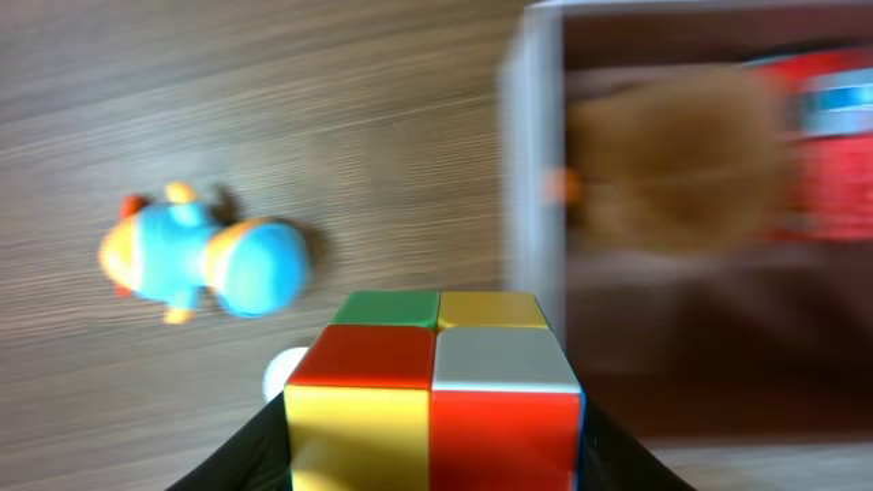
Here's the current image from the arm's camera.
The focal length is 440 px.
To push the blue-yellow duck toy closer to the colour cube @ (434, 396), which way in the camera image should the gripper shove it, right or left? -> Right
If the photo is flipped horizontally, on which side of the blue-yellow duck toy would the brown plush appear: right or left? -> Left
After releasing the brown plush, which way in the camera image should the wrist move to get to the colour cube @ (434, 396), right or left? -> Left
